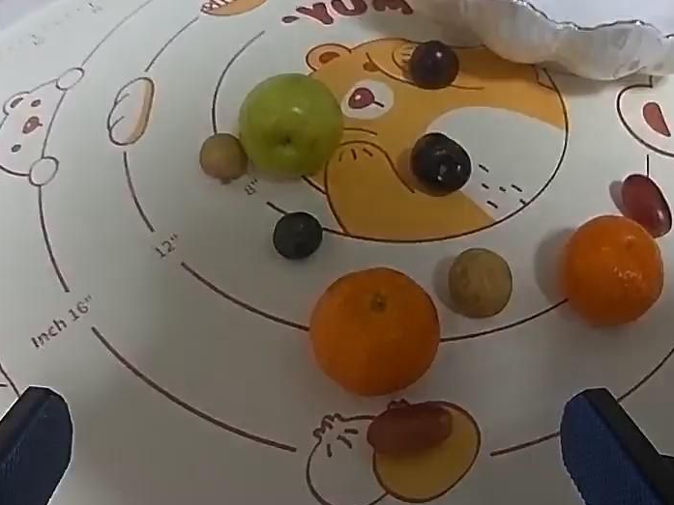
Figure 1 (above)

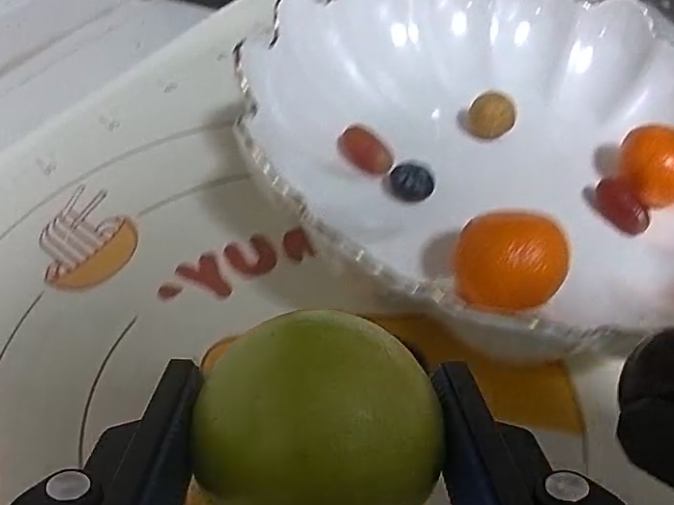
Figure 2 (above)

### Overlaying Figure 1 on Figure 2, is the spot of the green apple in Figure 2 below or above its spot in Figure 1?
below

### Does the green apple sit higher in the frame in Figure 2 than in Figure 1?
no

